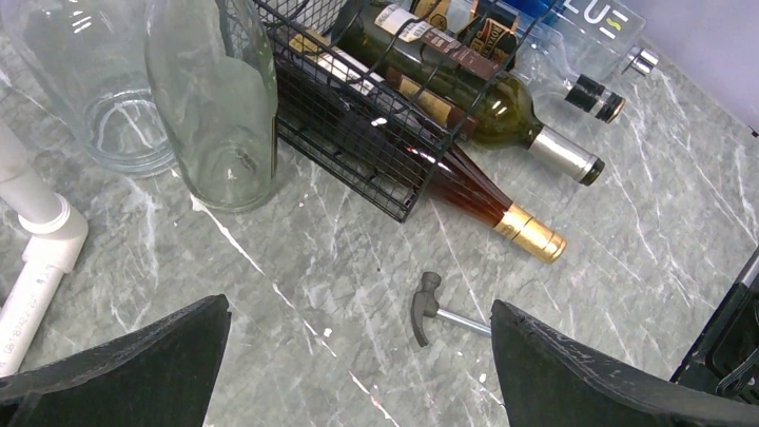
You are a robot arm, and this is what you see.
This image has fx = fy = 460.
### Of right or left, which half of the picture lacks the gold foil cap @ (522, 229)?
left

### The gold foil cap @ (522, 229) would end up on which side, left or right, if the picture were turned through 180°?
left

